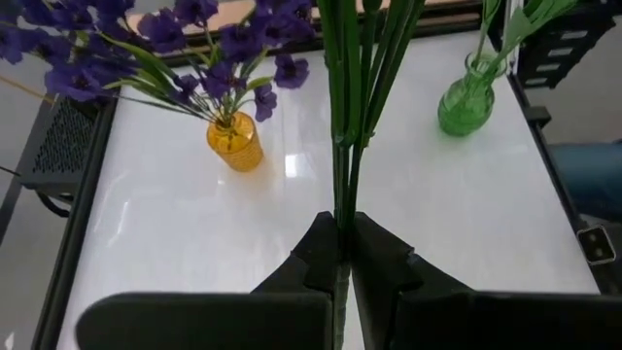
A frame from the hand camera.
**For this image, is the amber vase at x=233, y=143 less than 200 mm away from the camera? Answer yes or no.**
No.

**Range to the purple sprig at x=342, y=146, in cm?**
10.6

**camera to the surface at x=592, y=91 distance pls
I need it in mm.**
1490

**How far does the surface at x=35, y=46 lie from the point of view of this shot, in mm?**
241

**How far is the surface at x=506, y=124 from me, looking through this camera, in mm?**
507

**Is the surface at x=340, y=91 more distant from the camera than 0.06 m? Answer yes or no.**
Yes.

